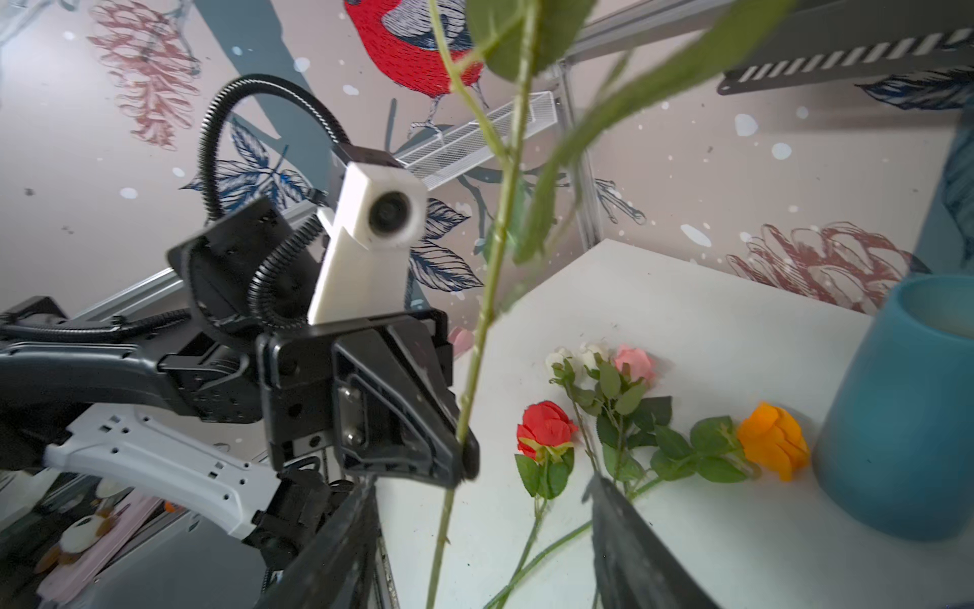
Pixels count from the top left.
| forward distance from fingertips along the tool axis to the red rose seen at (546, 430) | 27.9 cm. |
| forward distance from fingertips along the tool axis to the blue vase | 12.0 cm. |
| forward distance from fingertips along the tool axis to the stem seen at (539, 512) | 20.6 cm. |
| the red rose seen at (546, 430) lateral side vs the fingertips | Right. |
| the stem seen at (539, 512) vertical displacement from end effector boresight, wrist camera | 32.7 cm down. |
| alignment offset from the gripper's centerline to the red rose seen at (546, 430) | 8.7 cm right, then 27.1 cm down. |
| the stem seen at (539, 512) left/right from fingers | 7.1 cm right. |
